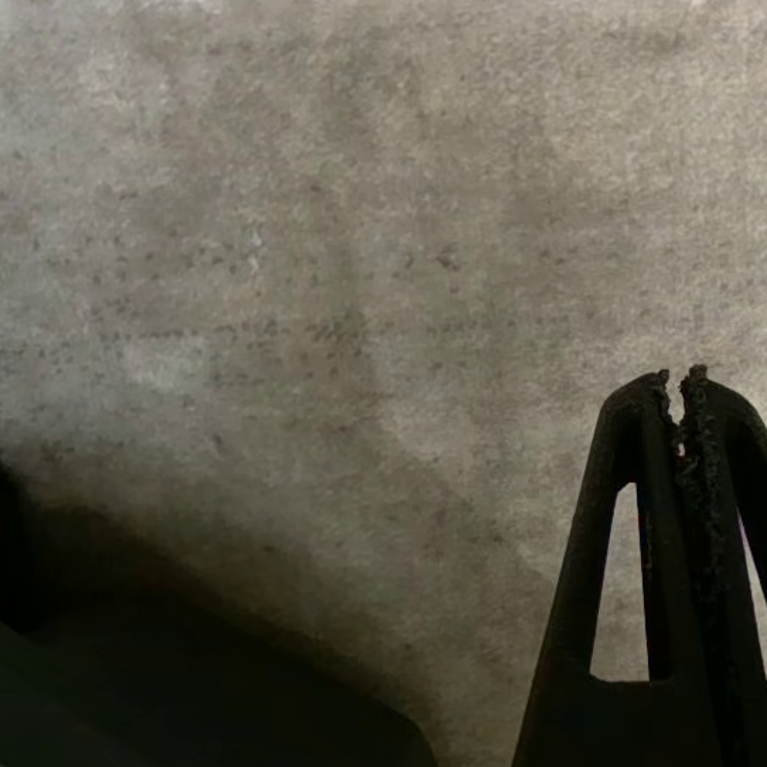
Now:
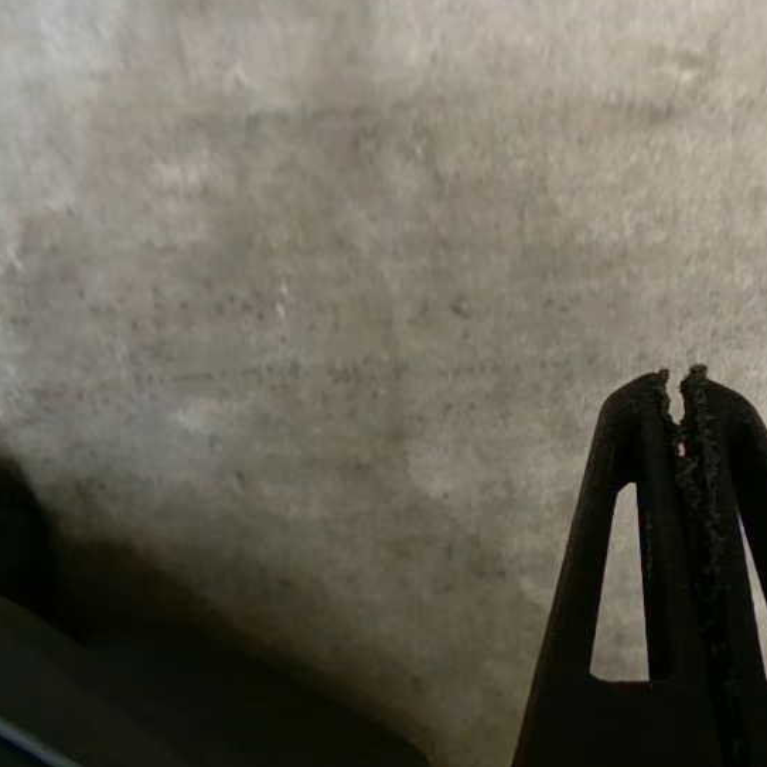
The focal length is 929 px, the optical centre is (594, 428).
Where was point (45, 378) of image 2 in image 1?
[3, 336]
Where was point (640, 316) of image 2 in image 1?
[643, 268]
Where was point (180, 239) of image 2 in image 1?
[140, 185]
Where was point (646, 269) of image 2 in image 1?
[650, 217]
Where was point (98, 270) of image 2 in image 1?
[52, 219]
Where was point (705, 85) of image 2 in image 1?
[718, 11]
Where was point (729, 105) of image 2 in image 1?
[744, 33]
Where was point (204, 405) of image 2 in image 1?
[175, 364]
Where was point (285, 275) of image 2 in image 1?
[256, 224]
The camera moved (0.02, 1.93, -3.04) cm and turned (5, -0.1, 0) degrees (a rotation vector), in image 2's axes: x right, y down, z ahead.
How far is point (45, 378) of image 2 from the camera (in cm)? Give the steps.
Match in image 1: (3, 336)
Lens distortion: small
Corrected for the turn = (3, 336) rotated by (-5, 0.1, 0) degrees = (8, 417)
Disparity in y = 417 - 378 = 39 px
Pixels from centre = 417 - 428 = -11 px
Depth = (focal length × move down - pixels from centre × move ahead) / disparity = (929 × 1.93 - (-11) × (-3.04)) / 39 = (1792.97 - 33.44) / 39 = 1759.53 / 39 = 45.1 cm
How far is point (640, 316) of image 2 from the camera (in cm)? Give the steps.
Match in image 1: (643, 268)
Lens distortion: small
Corrected for the turn = (643, 268) rotated by (-5, 0.1, 0) degrees = (644, 350)
Disparity in y = 350 - 316 = 34 px
Pixels from centre = 350 - 428 = -78 px
Depth = (focal length × move down - pixels from centre × move ahead) / disparity = (929 × 1.93 - (-78) × (-3.04)) / 34 = (1792.97 - 237.12) / 34 = 1555.85 / 34 = 45.8 cm
